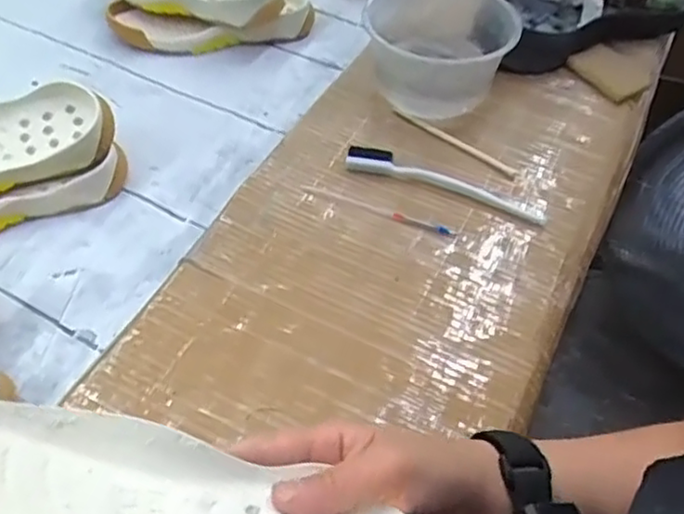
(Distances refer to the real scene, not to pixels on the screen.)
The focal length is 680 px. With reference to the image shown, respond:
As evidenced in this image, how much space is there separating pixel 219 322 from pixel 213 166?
7.55 inches

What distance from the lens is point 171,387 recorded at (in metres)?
0.440

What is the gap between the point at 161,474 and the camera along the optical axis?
25.9cm

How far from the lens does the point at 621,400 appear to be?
4.270 ft

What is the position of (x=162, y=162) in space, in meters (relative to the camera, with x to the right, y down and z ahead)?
(-0.162, -0.086, 0.618)

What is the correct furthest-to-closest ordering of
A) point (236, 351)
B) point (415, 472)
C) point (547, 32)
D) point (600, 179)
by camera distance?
point (547, 32), point (600, 179), point (236, 351), point (415, 472)

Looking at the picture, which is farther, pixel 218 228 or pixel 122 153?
pixel 122 153

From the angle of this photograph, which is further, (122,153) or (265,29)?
(265,29)

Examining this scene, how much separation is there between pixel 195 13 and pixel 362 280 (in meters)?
0.392

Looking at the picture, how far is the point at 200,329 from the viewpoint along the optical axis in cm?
46.6

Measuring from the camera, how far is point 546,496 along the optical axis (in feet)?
1.072

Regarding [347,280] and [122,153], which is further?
[122,153]

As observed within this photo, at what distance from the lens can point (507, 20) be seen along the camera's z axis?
622mm

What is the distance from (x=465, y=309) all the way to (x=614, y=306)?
95.2 cm

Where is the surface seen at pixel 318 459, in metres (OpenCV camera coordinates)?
(-0.010, 0.089, 0.299)

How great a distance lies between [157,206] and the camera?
1.915 ft

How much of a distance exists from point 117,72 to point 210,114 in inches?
4.56

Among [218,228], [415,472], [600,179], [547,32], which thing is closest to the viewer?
[415,472]

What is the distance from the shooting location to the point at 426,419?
0.440 m

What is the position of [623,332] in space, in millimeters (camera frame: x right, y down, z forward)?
(543, 145, 1307)

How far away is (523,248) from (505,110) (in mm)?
168

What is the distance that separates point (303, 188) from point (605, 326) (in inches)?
37.41

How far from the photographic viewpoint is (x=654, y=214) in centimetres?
113.9
